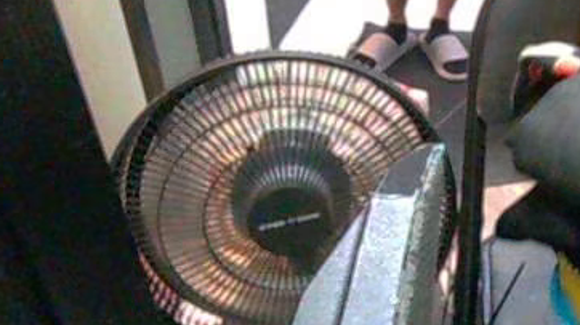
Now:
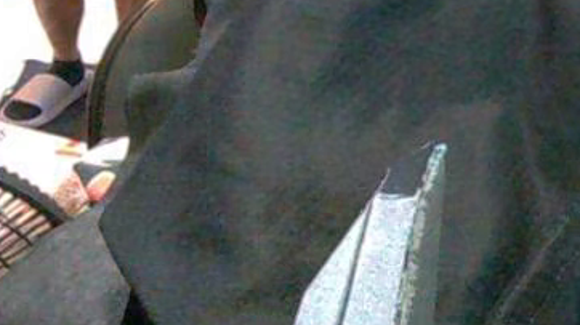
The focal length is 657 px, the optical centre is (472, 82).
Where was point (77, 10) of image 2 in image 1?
out of view
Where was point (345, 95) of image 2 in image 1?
out of view
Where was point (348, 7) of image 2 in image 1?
out of view
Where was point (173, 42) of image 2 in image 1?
out of view
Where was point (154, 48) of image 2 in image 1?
out of view
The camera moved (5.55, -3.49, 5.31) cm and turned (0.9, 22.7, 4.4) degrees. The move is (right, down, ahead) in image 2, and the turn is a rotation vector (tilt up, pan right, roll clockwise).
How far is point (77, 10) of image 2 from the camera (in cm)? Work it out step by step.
Same point in image 1: out of view, so can't triangulate
Depth: about 125.9 cm
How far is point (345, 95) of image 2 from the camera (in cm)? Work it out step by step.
Same point in image 1: out of view, so can't triangulate
Depth: about 13.8 cm
